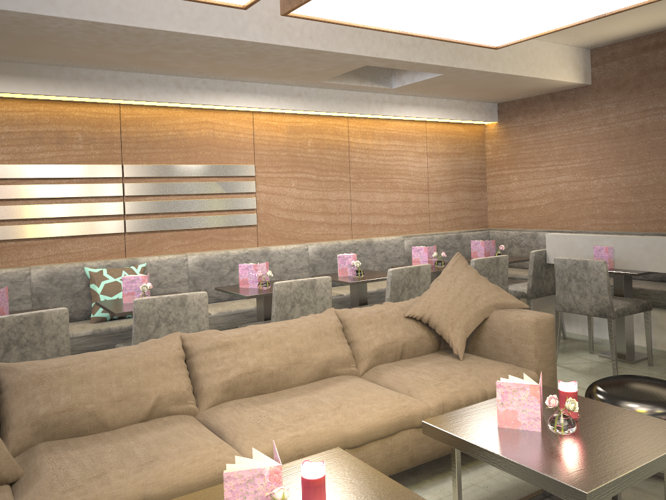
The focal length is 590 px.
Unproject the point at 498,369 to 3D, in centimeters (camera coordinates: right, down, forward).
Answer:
(77, 55, 280)

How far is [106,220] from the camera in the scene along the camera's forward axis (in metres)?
4.26

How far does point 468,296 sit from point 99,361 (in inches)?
69.2

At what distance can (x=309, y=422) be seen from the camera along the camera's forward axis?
88.1 inches

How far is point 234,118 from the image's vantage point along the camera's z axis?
4751 millimetres

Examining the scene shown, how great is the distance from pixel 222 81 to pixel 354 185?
5.23 ft

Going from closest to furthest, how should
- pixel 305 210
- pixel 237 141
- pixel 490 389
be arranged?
pixel 490 389, pixel 237 141, pixel 305 210

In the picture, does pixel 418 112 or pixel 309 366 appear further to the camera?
pixel 418 112

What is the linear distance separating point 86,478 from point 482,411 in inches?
54.1

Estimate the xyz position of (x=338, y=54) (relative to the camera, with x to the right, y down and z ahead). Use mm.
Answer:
(40, -1291, 3798)

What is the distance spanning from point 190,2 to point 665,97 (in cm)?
384

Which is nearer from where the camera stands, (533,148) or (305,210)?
(305,210)

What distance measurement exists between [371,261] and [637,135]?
8.29 ft

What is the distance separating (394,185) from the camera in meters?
5.70

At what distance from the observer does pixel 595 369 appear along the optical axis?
13.4 feet

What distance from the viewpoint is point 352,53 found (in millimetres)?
3813

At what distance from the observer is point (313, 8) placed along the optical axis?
6.71 ft

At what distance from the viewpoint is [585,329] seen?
5019 mm

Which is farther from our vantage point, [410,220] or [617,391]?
[410,220]

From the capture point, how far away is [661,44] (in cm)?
471

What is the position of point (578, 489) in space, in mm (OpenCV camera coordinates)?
(666, 645, 1654)

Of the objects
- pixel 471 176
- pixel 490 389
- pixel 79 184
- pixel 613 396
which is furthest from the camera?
pixel 471 176

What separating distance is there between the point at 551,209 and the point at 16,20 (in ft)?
15.6
